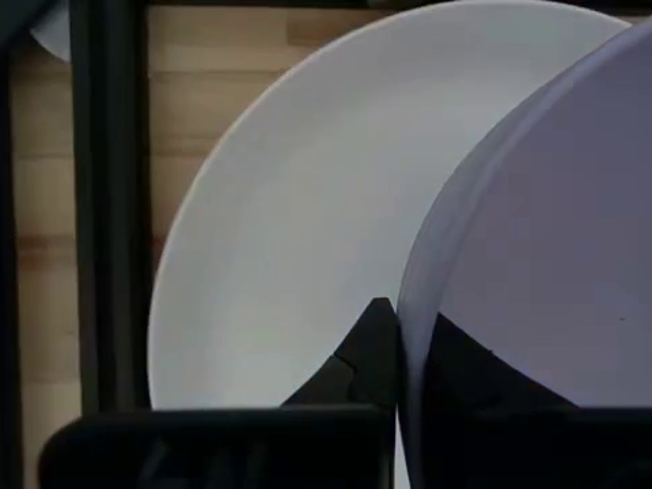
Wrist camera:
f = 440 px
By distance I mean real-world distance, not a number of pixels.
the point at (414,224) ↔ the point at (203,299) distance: 8 cm.
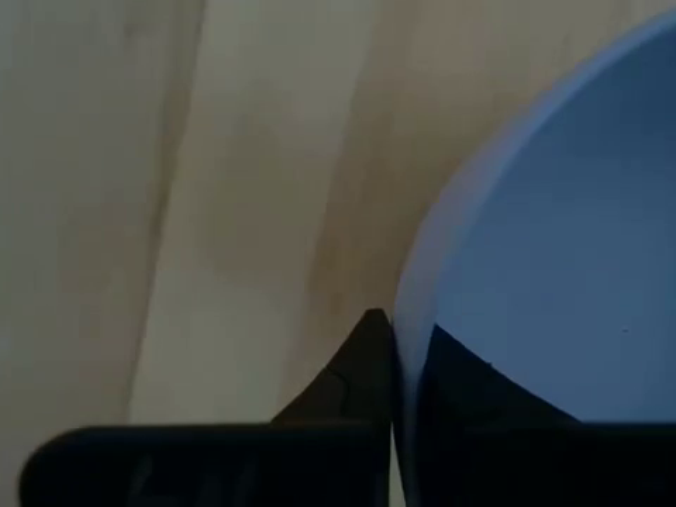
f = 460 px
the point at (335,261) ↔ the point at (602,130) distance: 9 cm.
